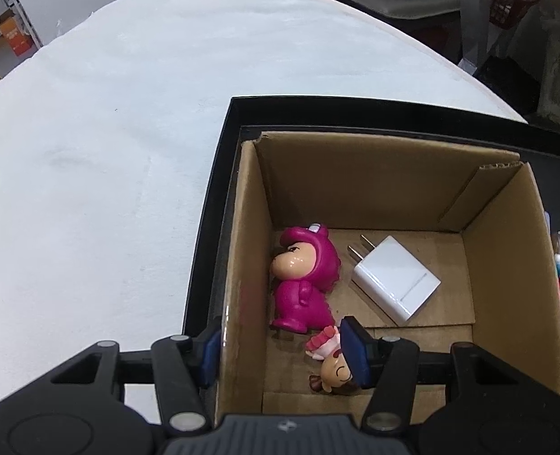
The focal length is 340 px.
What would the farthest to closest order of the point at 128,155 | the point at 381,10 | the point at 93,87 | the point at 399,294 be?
the point at 381,10
the point at 93,87
the point at 128,155
the point at 399,294

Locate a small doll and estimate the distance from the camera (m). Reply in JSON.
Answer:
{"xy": [333, 367], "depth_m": 0.167}

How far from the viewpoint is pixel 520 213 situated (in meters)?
0.143

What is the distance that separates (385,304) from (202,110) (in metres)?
0.231

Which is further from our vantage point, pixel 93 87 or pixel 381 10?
pixel 381 10

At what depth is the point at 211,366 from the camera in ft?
0.324

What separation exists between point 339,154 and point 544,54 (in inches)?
28.47

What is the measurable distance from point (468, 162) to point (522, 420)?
13.1 cm

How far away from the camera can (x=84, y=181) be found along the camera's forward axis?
0.267 meters

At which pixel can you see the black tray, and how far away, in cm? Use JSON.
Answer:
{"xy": [380, 108], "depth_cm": 24.6}

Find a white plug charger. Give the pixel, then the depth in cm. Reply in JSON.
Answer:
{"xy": [396, 279], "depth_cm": 18.5}

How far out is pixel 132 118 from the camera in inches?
11.69

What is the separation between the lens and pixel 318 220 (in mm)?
207

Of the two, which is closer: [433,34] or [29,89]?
[29,89]

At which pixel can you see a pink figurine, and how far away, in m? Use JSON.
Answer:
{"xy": [303, 277], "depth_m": 0.180}

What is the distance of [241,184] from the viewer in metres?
0.137

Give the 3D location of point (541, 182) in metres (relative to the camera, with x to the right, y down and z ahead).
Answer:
(0.239, -0.045, 0.236)

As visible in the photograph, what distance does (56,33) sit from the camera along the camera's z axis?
0.977 metres

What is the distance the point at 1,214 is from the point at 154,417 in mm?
268

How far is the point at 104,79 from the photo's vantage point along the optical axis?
33.7 centimetres

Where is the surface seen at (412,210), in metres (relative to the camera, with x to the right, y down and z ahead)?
(0.079, -0.011, 0.191)

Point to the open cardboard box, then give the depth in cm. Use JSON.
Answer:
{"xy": [380, 178], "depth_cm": 16.6}
